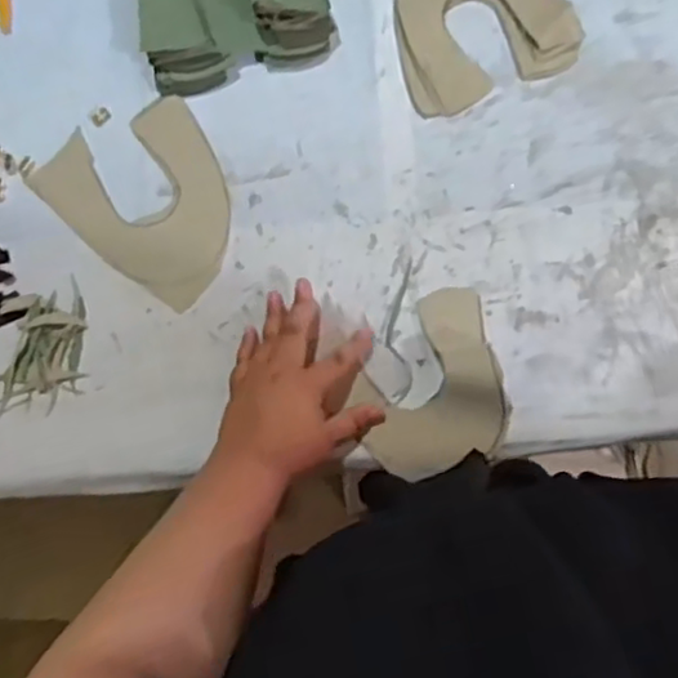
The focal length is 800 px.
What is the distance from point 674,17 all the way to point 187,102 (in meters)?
0.470

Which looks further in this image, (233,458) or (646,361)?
(646,361)

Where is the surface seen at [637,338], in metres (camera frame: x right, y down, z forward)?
(0.256, -0.001, 0.677)

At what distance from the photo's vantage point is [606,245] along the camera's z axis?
2.294ft

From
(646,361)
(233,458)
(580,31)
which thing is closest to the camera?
(233,458)

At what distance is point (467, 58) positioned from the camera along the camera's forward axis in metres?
0.752

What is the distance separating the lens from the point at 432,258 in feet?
2.321

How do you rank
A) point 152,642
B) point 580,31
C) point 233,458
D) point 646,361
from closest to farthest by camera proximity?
point 152,642
point 233,458
point 646,361
point 580,31

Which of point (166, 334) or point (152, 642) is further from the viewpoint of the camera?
point (166, 334)

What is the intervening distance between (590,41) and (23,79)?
1.793 ft

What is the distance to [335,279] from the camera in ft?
2.323

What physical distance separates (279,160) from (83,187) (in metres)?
0.183

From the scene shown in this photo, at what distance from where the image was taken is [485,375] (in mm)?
668

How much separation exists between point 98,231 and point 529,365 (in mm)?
403

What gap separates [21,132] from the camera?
0.763 meters

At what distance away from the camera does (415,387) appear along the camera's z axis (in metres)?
0.676

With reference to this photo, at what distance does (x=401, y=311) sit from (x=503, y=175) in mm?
158

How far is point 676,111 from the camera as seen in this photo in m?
0.729

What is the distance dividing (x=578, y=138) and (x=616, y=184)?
0.186 ft

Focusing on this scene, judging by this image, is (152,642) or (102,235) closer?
(152,642)

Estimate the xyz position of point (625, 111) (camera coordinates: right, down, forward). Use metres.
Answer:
(0.266, -0.211, 0.731)

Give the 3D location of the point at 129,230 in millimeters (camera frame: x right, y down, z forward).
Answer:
(-190, -99, 731)

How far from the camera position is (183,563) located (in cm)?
48.6
